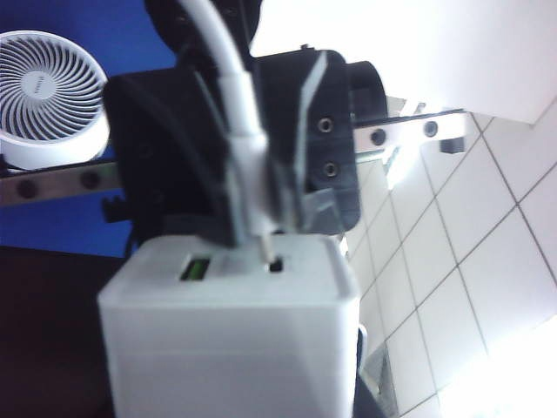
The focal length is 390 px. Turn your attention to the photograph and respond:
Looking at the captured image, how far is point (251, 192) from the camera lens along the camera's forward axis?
94 mm

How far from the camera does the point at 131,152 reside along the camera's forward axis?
5.86 inches

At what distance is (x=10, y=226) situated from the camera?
69.6 centimetres

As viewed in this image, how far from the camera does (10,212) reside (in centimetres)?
69.7

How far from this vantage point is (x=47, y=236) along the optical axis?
73.2 cm
